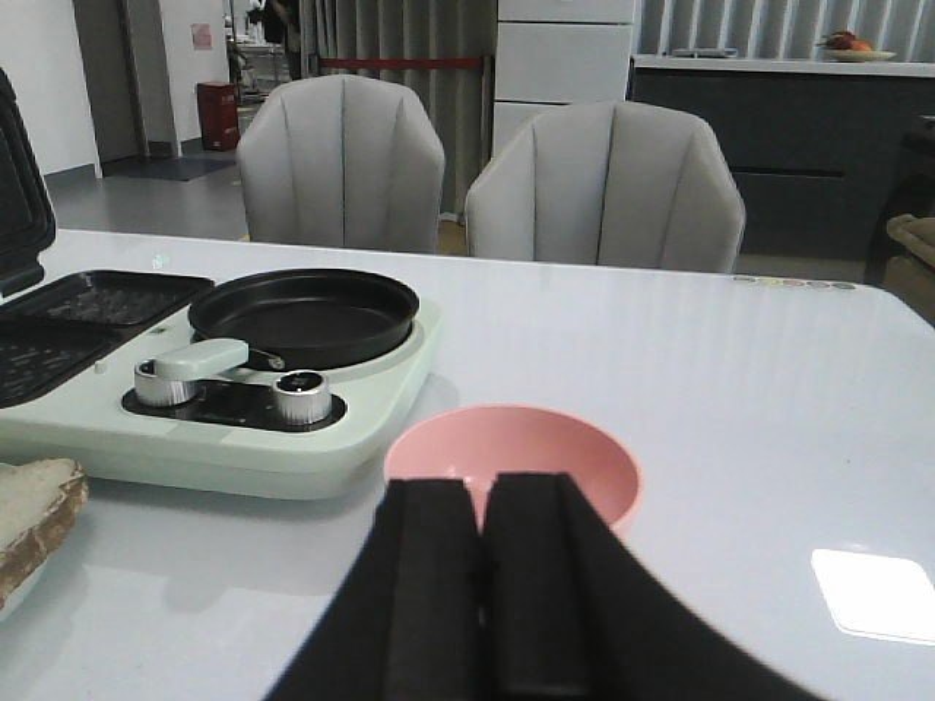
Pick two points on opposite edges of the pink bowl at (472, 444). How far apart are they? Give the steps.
Real size: about 13.1 cm
Edge pixels: (387, 455), (640, 476)
Size in pixels = sqrt((640 - 387)^2 + (476 - 455)^2) = 254 px
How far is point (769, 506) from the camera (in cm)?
44.4
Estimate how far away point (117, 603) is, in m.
0.356
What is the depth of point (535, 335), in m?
0.693
